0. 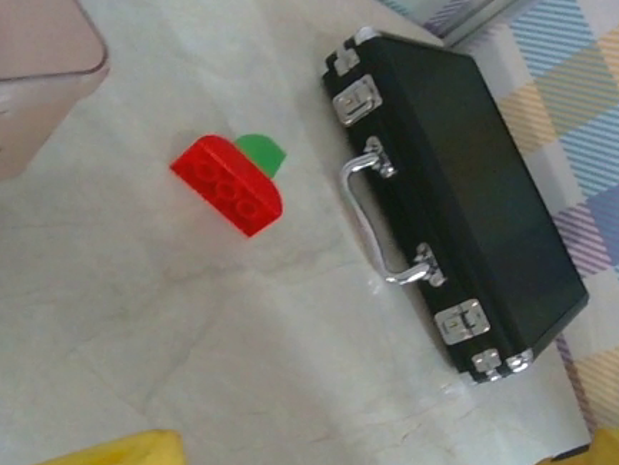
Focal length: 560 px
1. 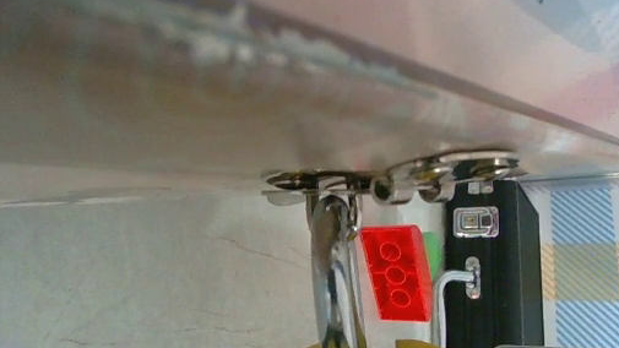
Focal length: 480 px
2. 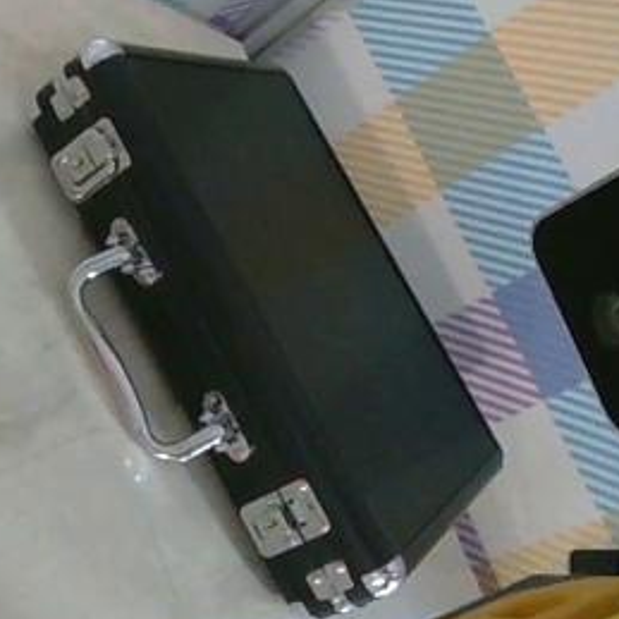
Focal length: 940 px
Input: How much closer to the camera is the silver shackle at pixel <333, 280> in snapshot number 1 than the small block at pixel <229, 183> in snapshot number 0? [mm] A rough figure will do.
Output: 258 mm
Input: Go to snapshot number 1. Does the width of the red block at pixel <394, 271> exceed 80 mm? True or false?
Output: false
